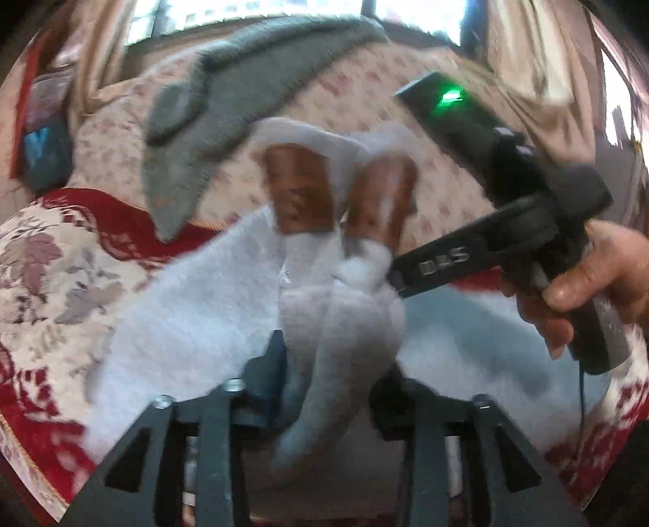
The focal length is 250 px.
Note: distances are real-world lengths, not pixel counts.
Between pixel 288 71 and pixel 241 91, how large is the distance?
104 mm

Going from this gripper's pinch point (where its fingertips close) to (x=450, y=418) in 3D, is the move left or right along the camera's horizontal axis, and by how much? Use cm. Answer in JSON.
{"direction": "right", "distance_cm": 4.1}

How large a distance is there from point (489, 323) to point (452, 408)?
7.97 inches

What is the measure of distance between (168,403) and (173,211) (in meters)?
0.442

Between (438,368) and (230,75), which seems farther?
(230,75)

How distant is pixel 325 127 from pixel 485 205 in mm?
396

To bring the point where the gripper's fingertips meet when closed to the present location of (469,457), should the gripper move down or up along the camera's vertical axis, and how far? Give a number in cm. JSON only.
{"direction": "down", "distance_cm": 2.3}

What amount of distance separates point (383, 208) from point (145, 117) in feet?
2.245

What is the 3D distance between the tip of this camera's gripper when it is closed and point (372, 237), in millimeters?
66

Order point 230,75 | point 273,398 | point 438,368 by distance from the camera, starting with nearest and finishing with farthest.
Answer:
point 273,398 < point 438,368 < point 230,75

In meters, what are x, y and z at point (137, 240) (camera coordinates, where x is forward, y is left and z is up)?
(0.398, 0.373, 0.065)

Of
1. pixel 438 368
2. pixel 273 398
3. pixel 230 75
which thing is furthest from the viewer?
pixel 230 75

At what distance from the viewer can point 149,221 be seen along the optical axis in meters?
0.411

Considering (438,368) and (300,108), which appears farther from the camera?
(300,108)

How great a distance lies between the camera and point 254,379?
0.271 ft

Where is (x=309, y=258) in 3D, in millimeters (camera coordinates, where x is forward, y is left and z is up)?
(88, 5, 5)

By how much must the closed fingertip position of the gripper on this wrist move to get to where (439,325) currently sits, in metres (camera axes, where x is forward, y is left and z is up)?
(0.090, -0.114, -0.017)

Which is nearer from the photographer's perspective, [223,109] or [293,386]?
[293,386]

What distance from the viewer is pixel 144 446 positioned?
0.157 ft

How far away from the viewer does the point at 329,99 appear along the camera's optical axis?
1.415ft

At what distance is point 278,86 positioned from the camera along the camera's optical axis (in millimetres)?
396

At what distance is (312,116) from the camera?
1.442 feet

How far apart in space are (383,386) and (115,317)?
313 mm

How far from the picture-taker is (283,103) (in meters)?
0.422

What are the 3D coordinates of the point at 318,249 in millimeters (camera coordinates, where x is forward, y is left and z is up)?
(89, 2, 8)

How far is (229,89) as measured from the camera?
1.291 feet

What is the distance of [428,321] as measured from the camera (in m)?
0.225
